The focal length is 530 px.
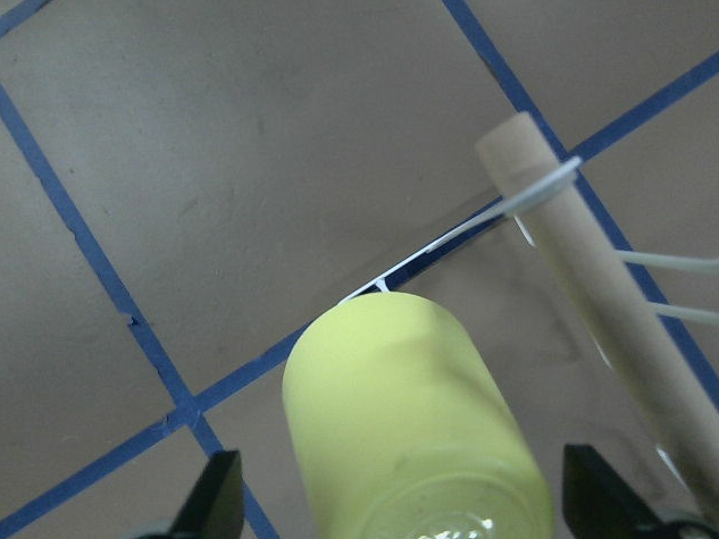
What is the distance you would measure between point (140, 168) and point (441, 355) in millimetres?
212

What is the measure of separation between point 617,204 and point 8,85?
1.115 feet

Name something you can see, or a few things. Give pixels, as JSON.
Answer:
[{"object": "wooden dowel", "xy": [585, 271]}]

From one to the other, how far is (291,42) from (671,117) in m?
0.208

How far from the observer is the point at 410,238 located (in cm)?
28.2

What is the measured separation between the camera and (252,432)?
0.282m

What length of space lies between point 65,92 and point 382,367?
10.02 inches

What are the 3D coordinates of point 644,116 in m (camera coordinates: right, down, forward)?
(0.151, -0.081, 0.279)

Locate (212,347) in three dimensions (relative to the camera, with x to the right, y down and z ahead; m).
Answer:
(-0.079, 0.042, 0.285)

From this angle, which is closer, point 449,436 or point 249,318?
point 449,436

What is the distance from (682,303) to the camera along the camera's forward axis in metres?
0.275

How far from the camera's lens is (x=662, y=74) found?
28.0 centimetres

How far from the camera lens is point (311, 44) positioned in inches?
11.36

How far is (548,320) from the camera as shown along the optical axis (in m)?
0.278

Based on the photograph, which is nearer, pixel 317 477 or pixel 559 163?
pixel 317 477

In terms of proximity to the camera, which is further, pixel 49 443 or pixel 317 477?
pixel 49 443

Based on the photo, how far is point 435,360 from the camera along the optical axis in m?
0.154

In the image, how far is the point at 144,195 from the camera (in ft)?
0.948
